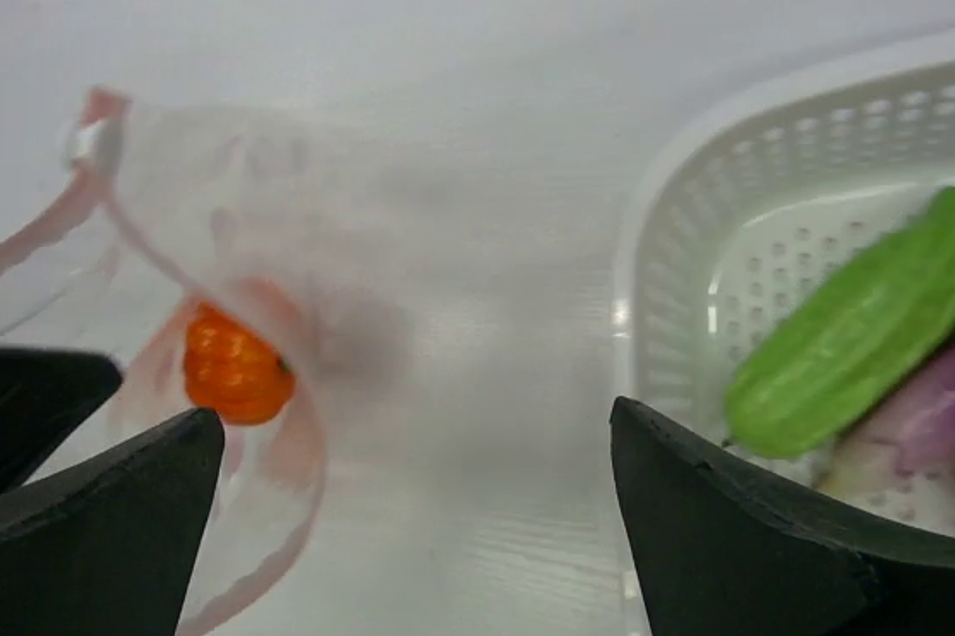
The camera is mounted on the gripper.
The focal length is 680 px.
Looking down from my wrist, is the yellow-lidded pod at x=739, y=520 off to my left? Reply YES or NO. yellow-lidded pod not visible
